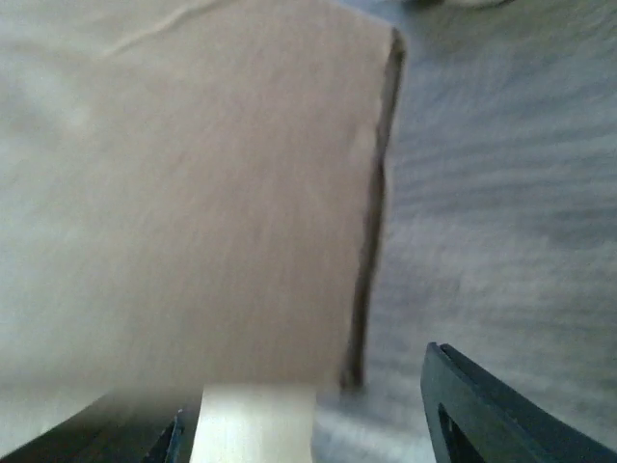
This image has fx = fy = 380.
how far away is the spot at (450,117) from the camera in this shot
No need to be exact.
Around 18 centimetres
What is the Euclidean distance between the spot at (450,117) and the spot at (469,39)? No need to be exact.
Around 5 centimetres
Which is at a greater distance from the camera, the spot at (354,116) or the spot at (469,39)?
The spot at (354,116)
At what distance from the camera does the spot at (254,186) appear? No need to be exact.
Around 22 centimetres
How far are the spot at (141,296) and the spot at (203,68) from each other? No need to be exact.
Around 16 centimetres
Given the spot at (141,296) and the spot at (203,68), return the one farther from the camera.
The spot at (203,68)
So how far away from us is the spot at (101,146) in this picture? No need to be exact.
Around 25 centimetres
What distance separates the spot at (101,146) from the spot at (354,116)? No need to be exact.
Around 17 centimetres
